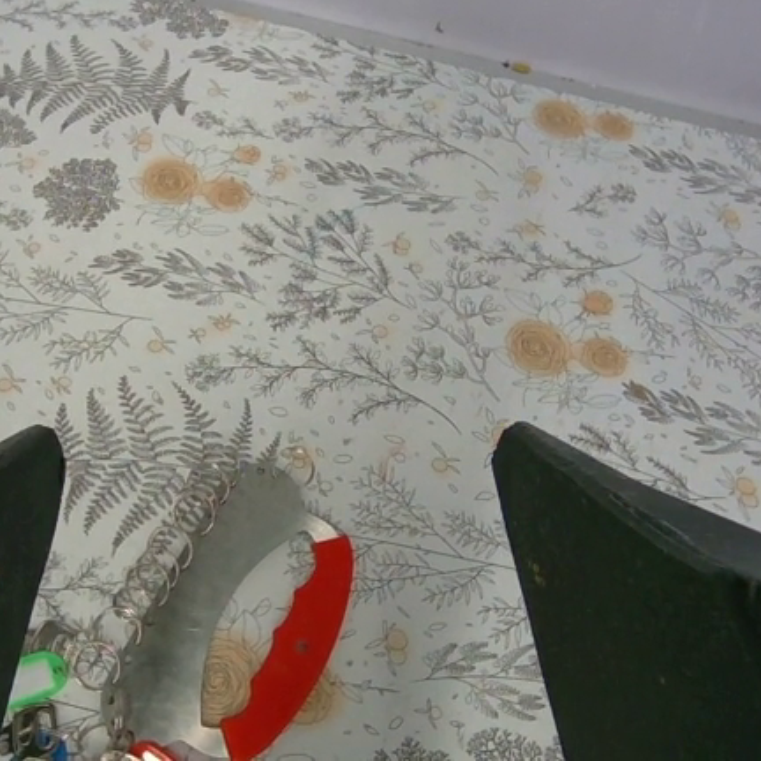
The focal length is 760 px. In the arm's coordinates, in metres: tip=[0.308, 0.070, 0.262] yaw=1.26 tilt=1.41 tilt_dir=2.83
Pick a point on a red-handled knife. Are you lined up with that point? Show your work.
Red-handled knife: at (206, 620)
Where the gripper would land if it went straight down: (262, 655)
Offset right in the picture ≈ -0.027 m
Offset up in the picture ≈ 0.015 m
Picture right, in the arm's axes = (cos(yaw), sin(yaw)) = (cos(1.26), sin(1.26)) = (0.306, 0.952)
Picture up, in the arm's axes = (-sin(yaw), cos(yaw)) = (-0.952, 0.306)
Move = offset right * picture right + offset up * picture up = -0.027 * (0.306, 0.952) + 0.015 * (-0.952, 0.306) = (-0.023, -0.021) m
Target = tip + move = (0.308, 0.070) + (-0.023, -0.021) = (0.285, 0.049) m
Length of the move = sqrt((-0.023)^2 + (-0.021)^2) = 0.031 m
Lined up (within 0.02 m)? 0.031 >= 0.02, so no
